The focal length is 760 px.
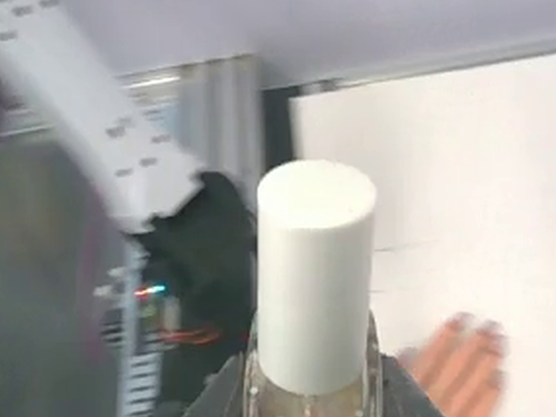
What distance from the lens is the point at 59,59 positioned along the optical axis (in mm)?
484

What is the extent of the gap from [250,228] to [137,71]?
376mm

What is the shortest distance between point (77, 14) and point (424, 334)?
48.8 centimetres

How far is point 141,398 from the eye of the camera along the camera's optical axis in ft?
2.028

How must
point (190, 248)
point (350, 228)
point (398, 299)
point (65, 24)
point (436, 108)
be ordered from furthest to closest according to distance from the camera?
point (436, 108) > point (398, 299) > point (190, 248) > point (65, 24) > point (350, 228)

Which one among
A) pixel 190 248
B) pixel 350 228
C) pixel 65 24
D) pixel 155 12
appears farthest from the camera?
pixel 155 12

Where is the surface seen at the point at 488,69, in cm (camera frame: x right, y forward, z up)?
(21.5, 78.2, 14.1)

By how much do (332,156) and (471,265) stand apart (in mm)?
183

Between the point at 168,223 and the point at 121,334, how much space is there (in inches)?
6.83

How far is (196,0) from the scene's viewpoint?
0.807 metres

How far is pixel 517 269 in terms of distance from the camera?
0.628 meters

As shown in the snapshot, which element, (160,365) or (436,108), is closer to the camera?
(160,365)

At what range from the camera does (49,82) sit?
1.571 feet

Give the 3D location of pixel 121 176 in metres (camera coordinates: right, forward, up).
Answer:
(-0.101, 0.508, 0.020)

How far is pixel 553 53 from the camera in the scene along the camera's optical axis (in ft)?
2.558

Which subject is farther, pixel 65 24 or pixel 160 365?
pixel 160 365

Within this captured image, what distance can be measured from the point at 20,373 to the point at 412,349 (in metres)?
0.335

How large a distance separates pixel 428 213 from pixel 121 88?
30.3 centimetres

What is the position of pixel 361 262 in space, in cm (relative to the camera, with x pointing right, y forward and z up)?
(1.1, 9.7, -0.7)

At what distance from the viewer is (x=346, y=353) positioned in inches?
4.04

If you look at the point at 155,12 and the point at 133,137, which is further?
the point at 155,12

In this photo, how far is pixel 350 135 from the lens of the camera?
75.9 centimetres

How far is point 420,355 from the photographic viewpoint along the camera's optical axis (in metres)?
0.577
